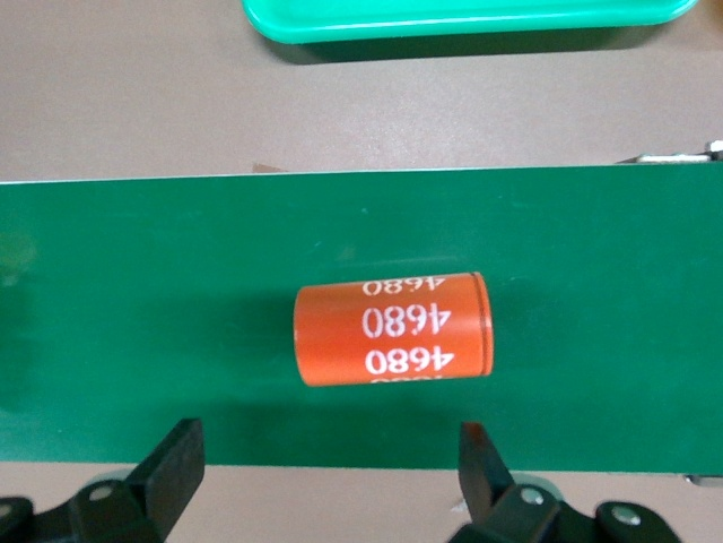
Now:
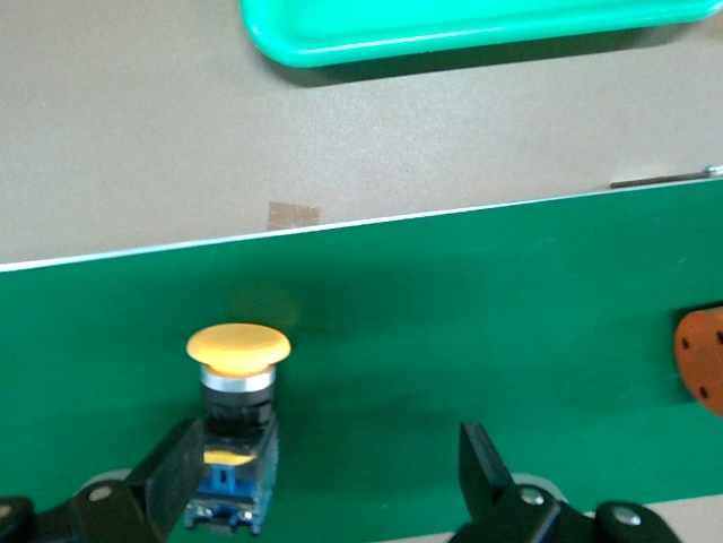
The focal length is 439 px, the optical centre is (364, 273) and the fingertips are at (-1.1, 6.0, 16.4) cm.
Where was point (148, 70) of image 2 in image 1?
[163, 40]
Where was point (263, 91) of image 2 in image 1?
[258, 65]
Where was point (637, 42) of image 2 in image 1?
[607, 43]
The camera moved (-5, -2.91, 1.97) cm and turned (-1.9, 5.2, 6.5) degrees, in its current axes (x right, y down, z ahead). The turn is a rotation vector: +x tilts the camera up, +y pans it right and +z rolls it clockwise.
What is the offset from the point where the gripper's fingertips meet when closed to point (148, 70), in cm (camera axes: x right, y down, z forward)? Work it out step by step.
In image 1: (163, 40)
Lens distortion: small
Without the rotation = (163, 40) rotated by (1.9, -5.2, -6.5) degrees = (80, 37)
Disparity in x = 80 - 148 = -68 px
Pixels from centre = 80 - 364 = -284 px
Depth = (focal length × move right - pixels from centre × move ahead) / disparity = (439 × (-5) - (-284) × 1.97) / (-68) = (-2195 - (-559.48)) / (-68) = -1635.52 / (-68) = 24.1 cm
Right of the camera ≈ -12.0 cm
Down from the camera ≈ -11.3 cm
From the fingertips = (right, down, depth) - fingertips = (-12.0, -11.3, 24.1) - (-1.1, 6.0, 16.4) = (-10.9, -17.3, 7.7) cm
Between the fingers? no
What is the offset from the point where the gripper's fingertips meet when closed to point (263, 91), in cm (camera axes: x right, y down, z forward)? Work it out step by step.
In image 1: (258, 65)
Lens distortion: small
Without the rotation = (258, 65) rotated by (1.9, -5.2, -6.5) degrees = (188, 57)
Disparity in x = 188 - 263 = -75 px
Pixels from centre = 188 - 364 = -176 px
Depth = (focal length × move right - pixels from centre × move ahead) / disparity = (439 × (-5) - (-176) × 1.97) / (-75) = (-2195 - (-346.72)) / (-75) = -1848.28 / (-75) = 24.6 cm
Right of the camera = (x - centre x) × depth / focal length = (263 - 364) × 24.6 / 439 = -5.7 cm
Down from the camera = (y - centre y) × depth / focal length = (91 - 273) × 24.6 / 439 = -10.2 cm
From the fingertips = (right, down, depth) - fingertips = (-5.7, -10.2, 24.6) - (-1.1, 6.0, 16.4) = (-4.6, -16.2, 8.2) cm
Between the fingers? no
